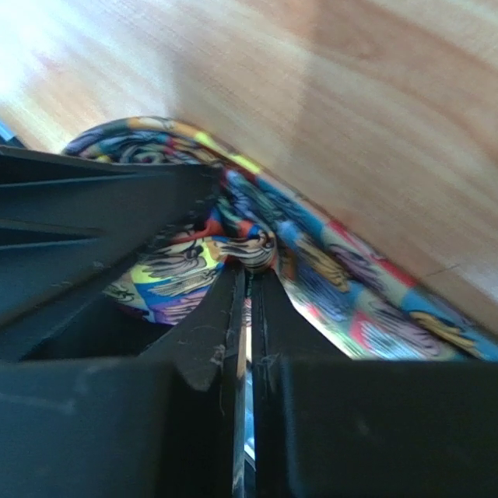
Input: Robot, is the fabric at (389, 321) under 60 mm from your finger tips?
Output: Yes
